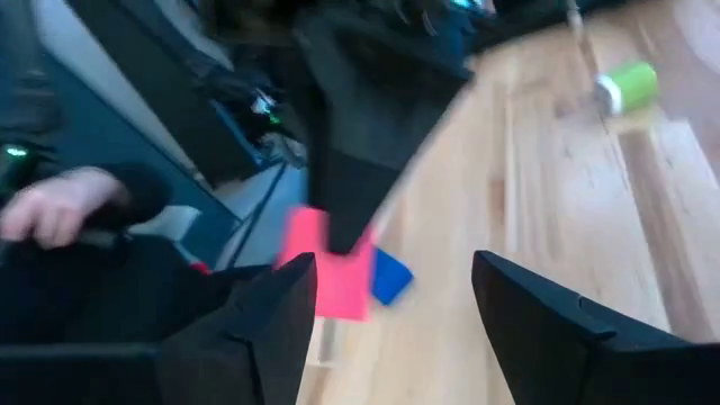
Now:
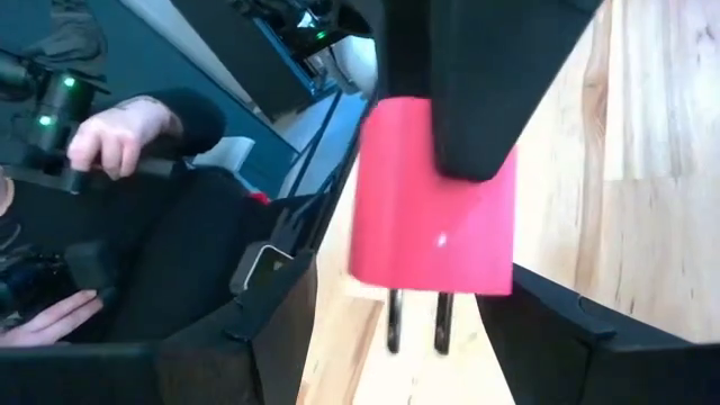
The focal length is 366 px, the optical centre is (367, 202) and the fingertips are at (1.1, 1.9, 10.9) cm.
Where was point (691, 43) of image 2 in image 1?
[557, 159]
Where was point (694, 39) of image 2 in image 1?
[560, 157]
